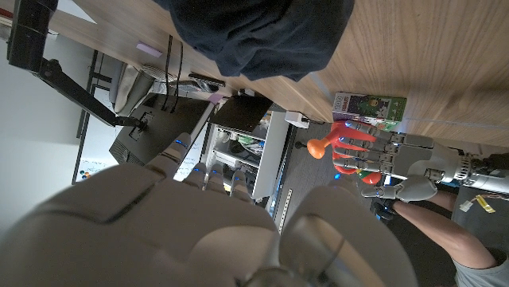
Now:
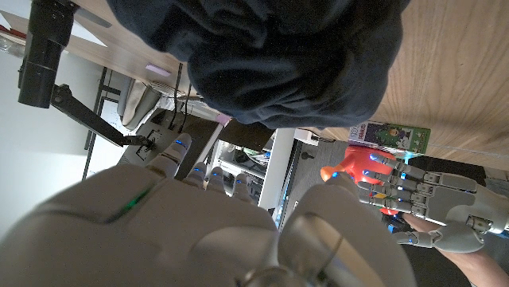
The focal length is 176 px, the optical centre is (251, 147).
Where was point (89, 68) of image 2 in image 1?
[79, 54]
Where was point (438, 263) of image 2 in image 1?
[423, 243]
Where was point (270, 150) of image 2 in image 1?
[263, 138]
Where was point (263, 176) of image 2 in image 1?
[257, 165]
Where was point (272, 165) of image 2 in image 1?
[266, 152]
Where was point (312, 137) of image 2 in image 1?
[303, 119]
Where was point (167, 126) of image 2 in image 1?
[159, 108]
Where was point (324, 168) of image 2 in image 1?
[311, 141]
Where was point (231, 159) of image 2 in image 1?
[226, 149]
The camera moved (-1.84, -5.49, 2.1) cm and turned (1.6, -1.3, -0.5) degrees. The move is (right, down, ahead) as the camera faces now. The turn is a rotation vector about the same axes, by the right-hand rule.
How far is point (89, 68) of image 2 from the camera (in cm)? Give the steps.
Same point in image 1: (79, 54)
Lens distortion: small, but non-square pixels can throw off triangulation
Depth ≈ 138.5 cm
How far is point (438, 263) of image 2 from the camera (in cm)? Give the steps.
Same point in image 1: (423, 243)
Lens distortion: small, but non-square pixels can throw off triangulation
Depth ≈ 144.7 cm
